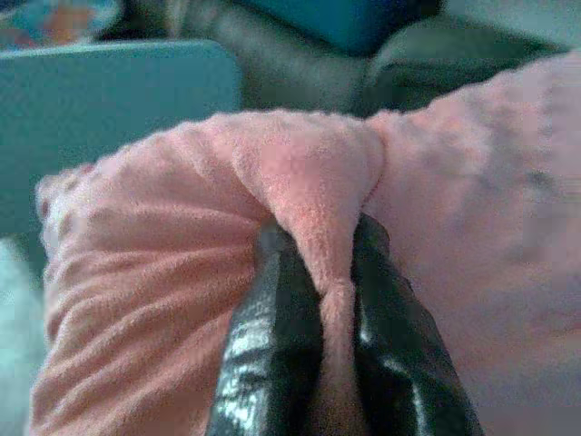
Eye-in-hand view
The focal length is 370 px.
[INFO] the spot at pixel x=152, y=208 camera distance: 116mm
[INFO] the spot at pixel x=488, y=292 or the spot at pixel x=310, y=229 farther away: the spot at pixel x=488, y=292
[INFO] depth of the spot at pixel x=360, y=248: 73mm
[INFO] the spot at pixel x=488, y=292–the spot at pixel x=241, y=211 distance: 70mm
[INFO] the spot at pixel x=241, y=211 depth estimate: 108mm
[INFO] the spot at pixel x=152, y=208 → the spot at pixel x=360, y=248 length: 72mm
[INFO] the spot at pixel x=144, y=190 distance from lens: 122mm
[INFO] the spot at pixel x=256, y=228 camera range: 104mm
